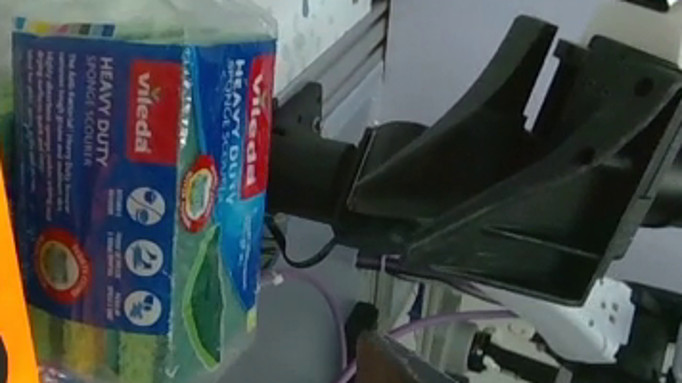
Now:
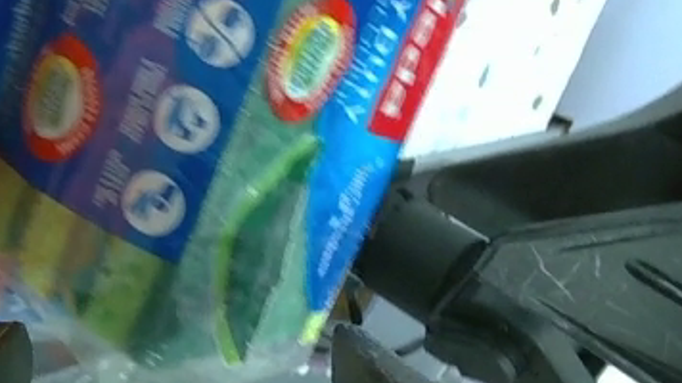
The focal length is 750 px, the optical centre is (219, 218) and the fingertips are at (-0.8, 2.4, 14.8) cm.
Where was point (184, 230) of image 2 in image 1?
[164, 316]
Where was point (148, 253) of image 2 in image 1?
[147, 335]
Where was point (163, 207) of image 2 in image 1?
[148, 308]
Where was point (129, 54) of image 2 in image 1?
[97, 231]
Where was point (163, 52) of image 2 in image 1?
[117, 225]
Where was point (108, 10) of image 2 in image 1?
[70, 208]
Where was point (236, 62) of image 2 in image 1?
[160, 218]
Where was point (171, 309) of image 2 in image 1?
[171, 357]
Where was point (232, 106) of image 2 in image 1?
[167, 243]
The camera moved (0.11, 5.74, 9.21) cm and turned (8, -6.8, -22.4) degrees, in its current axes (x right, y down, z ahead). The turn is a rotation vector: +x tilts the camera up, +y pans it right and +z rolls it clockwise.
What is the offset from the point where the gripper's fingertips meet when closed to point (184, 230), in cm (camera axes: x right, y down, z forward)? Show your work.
In image 1: (164, 316)
Lens distortion: small
Without the rotation = (164, 316) rotated by (-8, 6.8, 22.4) degrees = (196, 410)
Disparity in y = 410 - 230 = 180 px
Pixels from centre = 410 - 218 = 192 px
Depth = (focal length * move down - pixels from centre * move ahead) / disparity = (750 * 5.74 - 192 * 9.21) / 180 = (4305 - 1768.32) / 180 = 2536.68 / 180 = 14.1 cm
Right of the camera = (x - centre x) * depth / focal length = (184 - 219) * 14.1 / 750 = -0.7 cm
Down from the camera = (y - centre y) * depth / focal length = (230 - 218) * 14.1 / 750 = 0.2 cm
Offset = (right, down, depth) - fingertips = (-0.7, 0.2, 14.1) - (-0.8, 2.4, 14.8) = (0.1, -2.2, -0.7) cm
Would closing now pinch that exact spot? no
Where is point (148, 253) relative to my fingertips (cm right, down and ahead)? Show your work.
In image 1: (147, 335)
Lens distortion: small
Without the rotation = (147, 335) rotated by (-8, 6.8, 22.4) degrees = (173, 421)
Disparity in y = 421 - 253 = 168 px
Pixels from centre = 421 - 218 = 203 px
Depth = (focal length * move down - pixels from centre * move ahead) / disparity = (750 * 5.74 - 203 * 9.21) / 168 = (4305 - 1869.63) / 168 = 2435.37 / 168 = 14.5 cm
Right of the camera = (x - centre x) * depth / focal length = (148 - 219) * 14.5 / 750 = -1.4 cm
Down from the camera = (y - centre y) * depth / focal length = (253 - 218) * 14.5 / 750 = 0.7 cm
Offset = (right, down, depth) - fingertips = (-1.4, 0.7, 14.5) - (-0.8, 2.4, 14.8) = (-0.6, -1.7, -0.3) cm
Would closing now pinch that exact spot? maybe
